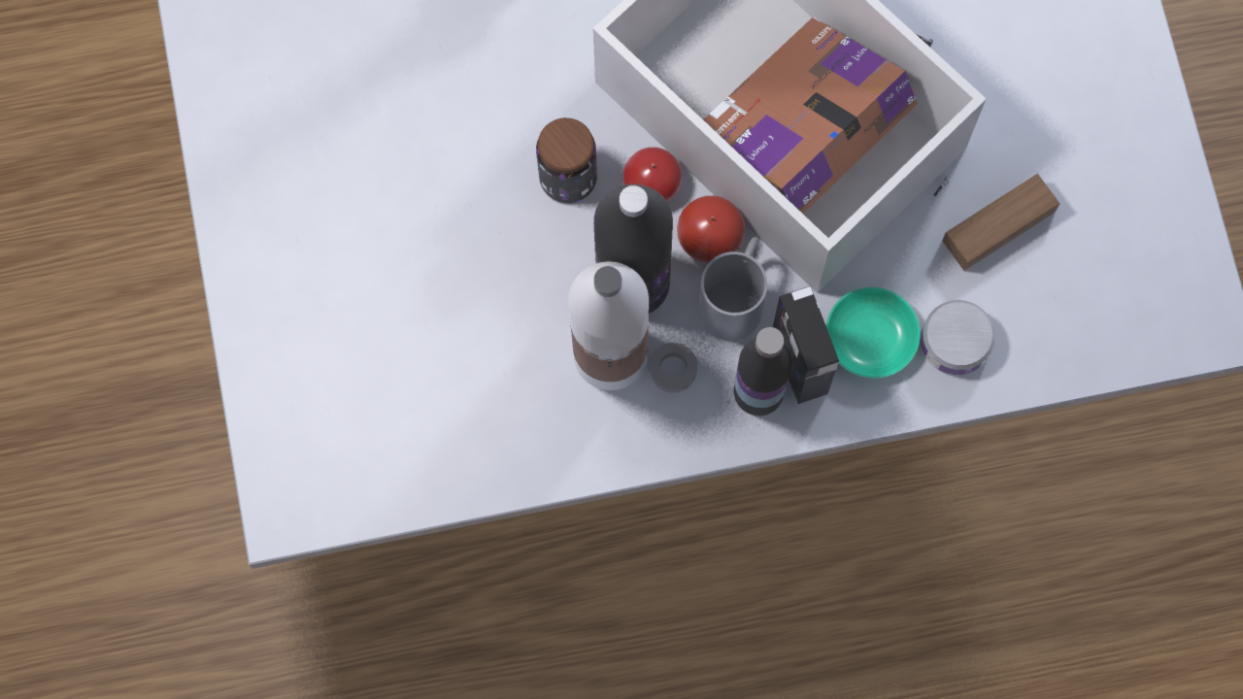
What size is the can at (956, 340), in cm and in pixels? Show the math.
True size ≈ 9.0 cm
Edge pixels: (941, 371), (974, 304)
Size in pixels = √((974 − 941)² + (371 − 304)²) = 75 px
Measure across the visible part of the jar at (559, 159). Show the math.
True size ≈ 6.8 cm
Edge pixels: (537, 161), (596, 158)
Size in pixels = √((596 − 537)² + (161 − 158)²) = 59 px
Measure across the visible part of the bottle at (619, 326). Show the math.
True size ≈ 8.3 cm
Edge pixels: (571, 326), (647, 326)
Size in pixels = 647 − 571 = 76 px
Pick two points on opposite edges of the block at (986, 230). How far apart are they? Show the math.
True size ≈ 14.2 cm
Edge pixels: (952, 253), (1049, 190)
Size in pixels = √((1049 − 952)² + (253 − 190)²) = 116 px
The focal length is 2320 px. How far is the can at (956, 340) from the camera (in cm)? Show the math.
Distance from the camera = focal length × true size / size in pixels = 2320 × 9.0 / 75 = 278.4 cm
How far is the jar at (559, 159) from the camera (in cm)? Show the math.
Distance from the camera = focal length × true size / size in pixels = 2320 × 6.8 / 59 = 267.4 cm
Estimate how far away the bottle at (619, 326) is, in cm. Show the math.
Distance from the camera = focal length × true size / size in pixels = 2320 × 8.3 / 76 = 253.4 cm
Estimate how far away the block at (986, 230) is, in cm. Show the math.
Distance from the camera = focal length × true size / size in pixels = 2320 × 14.2 / 116 = 284.0 cm
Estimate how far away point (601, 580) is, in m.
3.377
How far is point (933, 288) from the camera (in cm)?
278.3
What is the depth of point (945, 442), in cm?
342.7
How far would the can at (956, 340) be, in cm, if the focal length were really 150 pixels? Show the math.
Distance from the camera = focal length × true size / size in pixels = 150 × 9.0 / 75 = 18.0 cm
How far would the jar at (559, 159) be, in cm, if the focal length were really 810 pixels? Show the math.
Distance from the camera = focal length × true size / size in pixels = 810 × 6.8 / 59 = 93.4 cm
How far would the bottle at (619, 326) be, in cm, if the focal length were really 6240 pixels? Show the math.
Distance from the camera = focal length × true size / size in pixels = 6240 × 8.3 / 76 = 681.5 cm
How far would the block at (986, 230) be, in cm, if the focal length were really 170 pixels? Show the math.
Distance from the camera = focal length × true size / size in pixels = 170 × 14.2 / 116 = 20.8 cm
